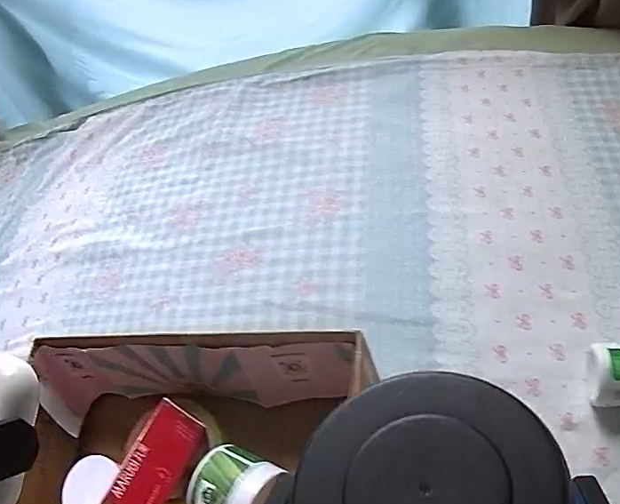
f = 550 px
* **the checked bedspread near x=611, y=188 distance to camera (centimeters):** 49.3
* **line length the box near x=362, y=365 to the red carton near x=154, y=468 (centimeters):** 17.3
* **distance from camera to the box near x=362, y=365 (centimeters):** 35.1
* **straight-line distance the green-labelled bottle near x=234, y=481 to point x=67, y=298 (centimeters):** 37.6
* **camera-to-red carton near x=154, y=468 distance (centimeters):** 36.7
